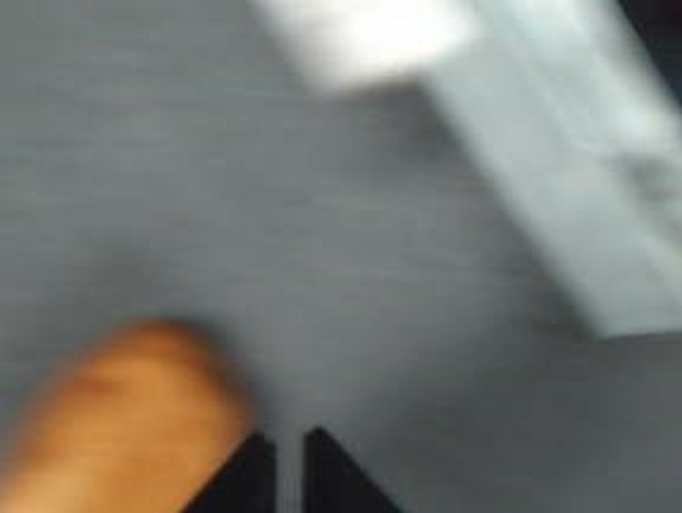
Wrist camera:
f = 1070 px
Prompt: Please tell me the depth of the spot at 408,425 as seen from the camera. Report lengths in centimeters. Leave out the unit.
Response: 39.8

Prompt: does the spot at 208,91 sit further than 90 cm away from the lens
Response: no

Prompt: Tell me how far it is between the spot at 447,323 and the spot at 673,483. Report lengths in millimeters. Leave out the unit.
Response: 112

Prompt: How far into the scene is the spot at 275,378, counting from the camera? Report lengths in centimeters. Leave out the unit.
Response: 38.3

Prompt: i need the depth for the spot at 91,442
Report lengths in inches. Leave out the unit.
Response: 12.1

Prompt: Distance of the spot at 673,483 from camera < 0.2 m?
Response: no

